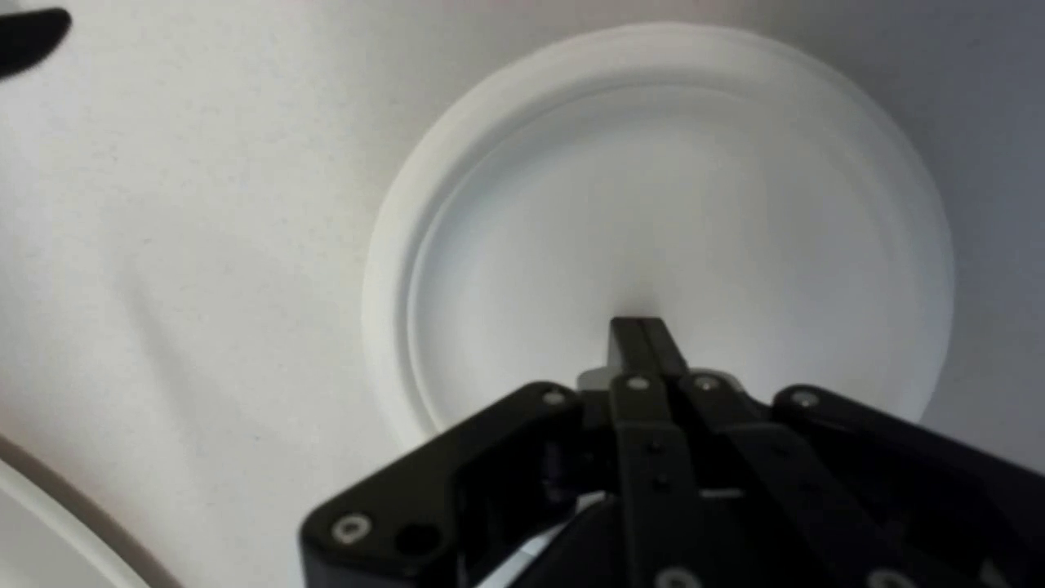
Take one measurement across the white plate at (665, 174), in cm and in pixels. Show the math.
True span ≈ 14.9 cm
Opposite edges: (371, 243), (941, 212)
Span in the image = √((941 - 371)² + (243 - 212)²) = 571 px
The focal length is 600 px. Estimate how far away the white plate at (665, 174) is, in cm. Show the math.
Distance from the camera = focal length · true span / span in the image = 600 · 14.9 / 571 = 15.7 cm
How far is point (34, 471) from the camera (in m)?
0.198
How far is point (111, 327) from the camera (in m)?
0.179
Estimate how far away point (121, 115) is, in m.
0.159
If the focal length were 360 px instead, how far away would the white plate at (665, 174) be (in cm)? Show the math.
Distance from the camera = focal length · true span / span in the image = 360 · 14.9 / 571 = 9.4 cm
